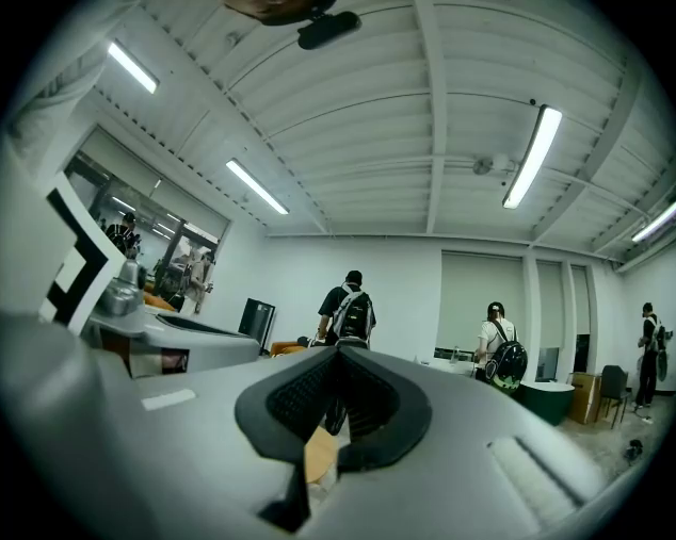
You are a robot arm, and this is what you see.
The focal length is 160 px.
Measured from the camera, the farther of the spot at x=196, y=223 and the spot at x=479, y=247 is the spot at x=196, y=223.
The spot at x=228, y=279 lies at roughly 3.18m from the camera.
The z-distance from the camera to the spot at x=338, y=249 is 3.03m.
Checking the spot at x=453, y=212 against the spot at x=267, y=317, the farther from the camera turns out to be the spot at x=267, y=317.
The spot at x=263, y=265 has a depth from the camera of 3.66m.
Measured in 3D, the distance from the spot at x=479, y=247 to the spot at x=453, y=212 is 0.79m.
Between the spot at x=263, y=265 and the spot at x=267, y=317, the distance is 1.31m.
